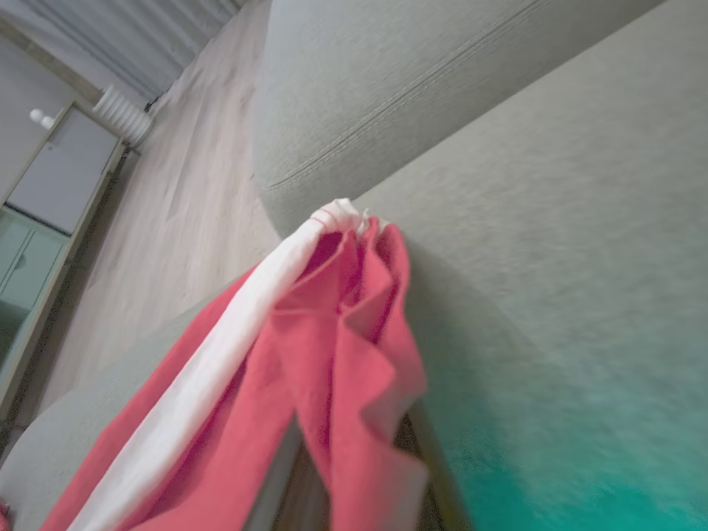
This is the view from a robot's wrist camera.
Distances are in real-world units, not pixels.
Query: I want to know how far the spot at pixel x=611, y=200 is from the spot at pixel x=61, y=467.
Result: Roughly 37.0 cm
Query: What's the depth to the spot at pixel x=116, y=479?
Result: Roughly 13.2 cm
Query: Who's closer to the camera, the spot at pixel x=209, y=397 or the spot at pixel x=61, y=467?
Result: The spot at pixel x=209, y=397
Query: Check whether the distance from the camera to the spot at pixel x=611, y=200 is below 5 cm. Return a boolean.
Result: False
